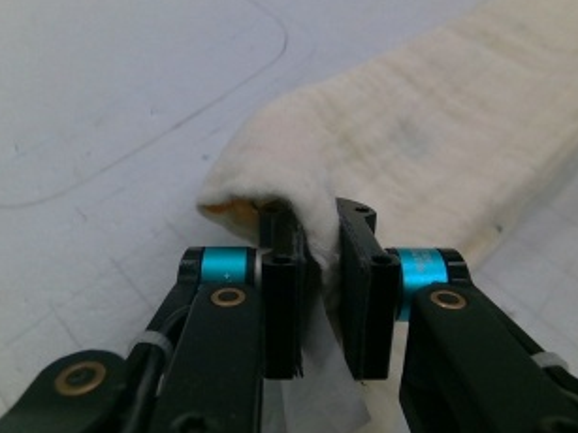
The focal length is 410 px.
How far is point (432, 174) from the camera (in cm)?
13.3
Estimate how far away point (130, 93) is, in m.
0.156
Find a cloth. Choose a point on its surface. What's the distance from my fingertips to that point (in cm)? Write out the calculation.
Where the fingertips would meet: pixel (310, 237), depth ≈ 11.2 cm
Cloth: pixel (435, 134), depth ≈ 13.8 cm
Forward = object depth − fingertip depth = 13.8 − 11.2 = 2.6 cm
Right of the fingertips ≈ 4.5 cm
Down from the fingertips ≈ -3.3 cm
Distance = √(forward² + right² + down²) = √(2.6² + 4.5² + (-3.3)²) = 6.2 cm
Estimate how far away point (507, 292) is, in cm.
11.9
